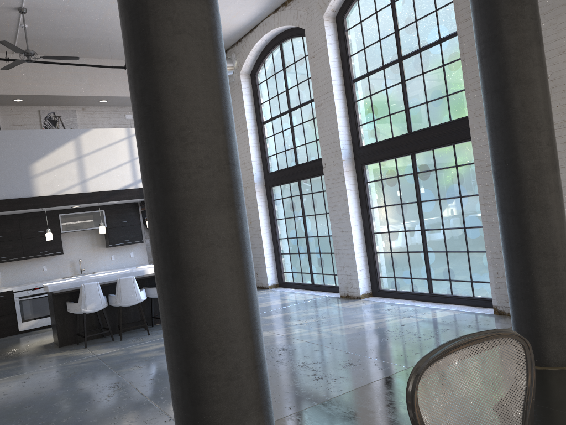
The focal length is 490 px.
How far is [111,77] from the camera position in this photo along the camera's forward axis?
10.7 m

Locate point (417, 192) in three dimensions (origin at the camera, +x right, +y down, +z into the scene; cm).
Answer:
(198, -41, 724)

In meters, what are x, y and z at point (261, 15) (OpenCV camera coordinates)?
(-0.41, -3.93, 9.42)

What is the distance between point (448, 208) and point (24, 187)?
6.59 meters

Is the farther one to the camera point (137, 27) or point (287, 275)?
point (287, 275)

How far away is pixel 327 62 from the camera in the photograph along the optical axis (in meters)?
8.16

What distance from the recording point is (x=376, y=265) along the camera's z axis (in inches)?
320

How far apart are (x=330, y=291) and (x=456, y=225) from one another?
3.19 metres

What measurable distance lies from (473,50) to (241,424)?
5231 mm

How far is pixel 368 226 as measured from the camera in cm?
816

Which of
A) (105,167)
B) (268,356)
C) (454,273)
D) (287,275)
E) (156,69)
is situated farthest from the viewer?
(287,275)

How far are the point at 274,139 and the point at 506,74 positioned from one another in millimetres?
6648

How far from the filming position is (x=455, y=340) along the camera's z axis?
1.56 meters

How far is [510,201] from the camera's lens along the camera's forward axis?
13.7 feet

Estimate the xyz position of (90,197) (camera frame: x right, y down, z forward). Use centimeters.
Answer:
(-331, -38, 843)

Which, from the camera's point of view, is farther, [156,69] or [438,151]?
[438,151]

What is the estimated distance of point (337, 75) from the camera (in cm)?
820

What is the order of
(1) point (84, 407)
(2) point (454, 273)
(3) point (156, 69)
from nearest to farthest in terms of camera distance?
(3) point (156, 69) → (1) point (84, 407) → (2) point (454, 273)

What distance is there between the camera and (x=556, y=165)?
4090 millimetres

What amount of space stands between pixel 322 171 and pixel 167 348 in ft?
22.5

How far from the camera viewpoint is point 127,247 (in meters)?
11.0

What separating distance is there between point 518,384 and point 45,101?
35.8ft

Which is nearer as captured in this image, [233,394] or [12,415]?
[233,394]
